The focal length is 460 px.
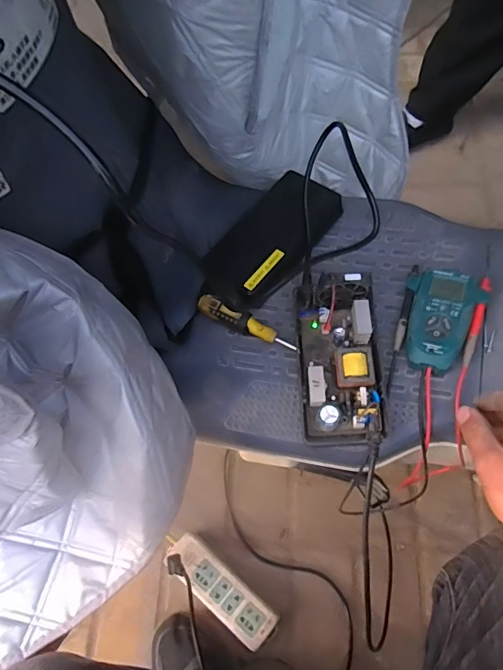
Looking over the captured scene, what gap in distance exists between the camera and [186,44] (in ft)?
1.278

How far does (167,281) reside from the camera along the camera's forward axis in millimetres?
480

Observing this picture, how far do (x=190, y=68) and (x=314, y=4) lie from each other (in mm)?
235

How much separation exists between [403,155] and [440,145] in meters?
0.429

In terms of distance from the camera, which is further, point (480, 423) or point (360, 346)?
point (360, 346)

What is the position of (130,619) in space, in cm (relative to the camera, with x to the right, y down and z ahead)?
(-18.2, 43.2, 68.3)

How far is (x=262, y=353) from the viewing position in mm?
502

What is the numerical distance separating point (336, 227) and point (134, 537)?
1.307 ft

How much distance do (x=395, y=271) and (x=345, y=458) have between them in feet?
0.708

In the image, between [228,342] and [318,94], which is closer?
[228,342]

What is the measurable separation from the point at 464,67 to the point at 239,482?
0.851m

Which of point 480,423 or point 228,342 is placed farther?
point 228,342

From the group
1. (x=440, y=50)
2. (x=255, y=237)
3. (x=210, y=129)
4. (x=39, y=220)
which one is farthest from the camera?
(x=440, y=50)

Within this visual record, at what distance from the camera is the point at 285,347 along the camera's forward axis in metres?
0.501

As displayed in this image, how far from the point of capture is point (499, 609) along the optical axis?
405 millimetres

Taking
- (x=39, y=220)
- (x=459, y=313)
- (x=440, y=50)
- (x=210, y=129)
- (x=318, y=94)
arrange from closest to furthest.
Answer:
(x=39, y=220) < (x=459, y=313) < (x=210, y=129) < (x=318, y=94) < (x=440, y=50)

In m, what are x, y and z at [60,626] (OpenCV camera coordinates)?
(-0.171, 0.263, 0.409)

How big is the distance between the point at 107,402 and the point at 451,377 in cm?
32.6

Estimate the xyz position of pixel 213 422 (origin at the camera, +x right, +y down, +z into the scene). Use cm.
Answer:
(-4.0, 9.5, 48.7)

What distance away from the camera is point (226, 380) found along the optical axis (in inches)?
19.59

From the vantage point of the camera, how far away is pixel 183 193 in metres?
0.573

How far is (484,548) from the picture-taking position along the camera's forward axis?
465mm

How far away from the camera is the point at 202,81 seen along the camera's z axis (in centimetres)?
41.9
